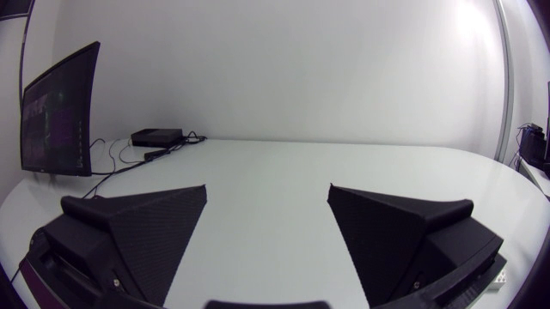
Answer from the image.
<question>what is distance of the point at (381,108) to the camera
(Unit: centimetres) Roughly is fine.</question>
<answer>Roughly 71 cm from the viewpoint.</answer>
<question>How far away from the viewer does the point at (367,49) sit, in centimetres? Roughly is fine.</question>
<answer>The point at (367,49) sits about 65 cm away.</answer>
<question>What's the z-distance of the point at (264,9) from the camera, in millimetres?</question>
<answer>Roughly 653 mm.</answer>
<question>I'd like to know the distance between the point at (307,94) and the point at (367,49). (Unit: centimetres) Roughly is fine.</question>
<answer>About 32 cm.</answer>
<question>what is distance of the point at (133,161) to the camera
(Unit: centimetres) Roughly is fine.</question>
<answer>The point at (133,161) sits about 59 cm away.</answer>
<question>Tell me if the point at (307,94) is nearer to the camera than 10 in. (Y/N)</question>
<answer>N</answer>
